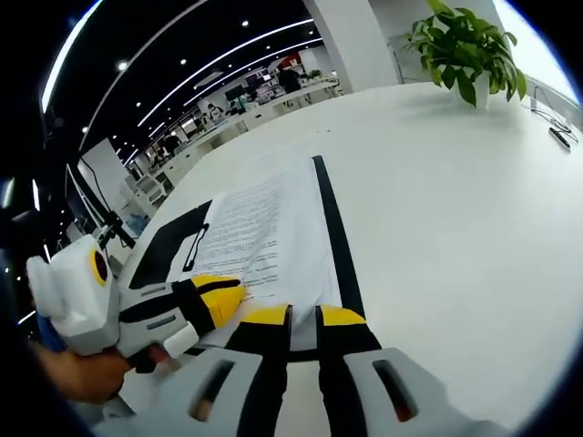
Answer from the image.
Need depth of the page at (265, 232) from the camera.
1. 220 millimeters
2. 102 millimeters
1
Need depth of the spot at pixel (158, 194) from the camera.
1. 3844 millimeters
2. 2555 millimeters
2
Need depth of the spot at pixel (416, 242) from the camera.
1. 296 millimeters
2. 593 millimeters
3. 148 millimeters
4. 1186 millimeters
3
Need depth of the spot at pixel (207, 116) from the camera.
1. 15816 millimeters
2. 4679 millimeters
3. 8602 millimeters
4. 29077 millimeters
2
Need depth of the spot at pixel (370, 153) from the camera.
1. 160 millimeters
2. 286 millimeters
2
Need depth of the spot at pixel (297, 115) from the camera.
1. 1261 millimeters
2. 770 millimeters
2
